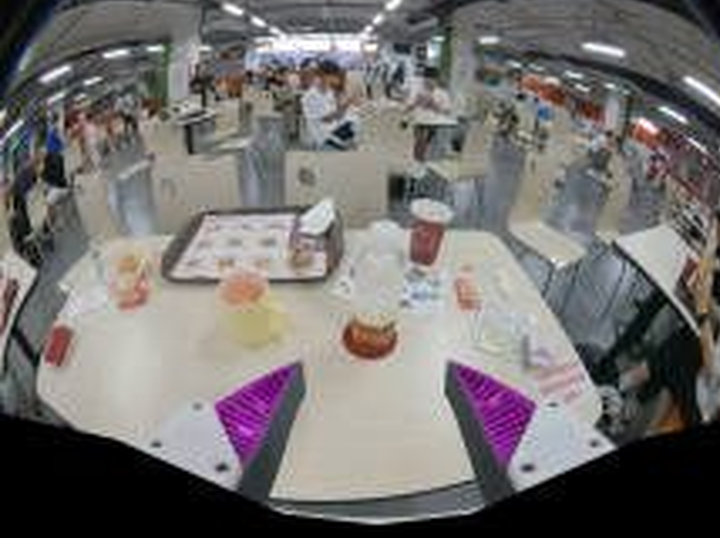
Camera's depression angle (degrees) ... 40
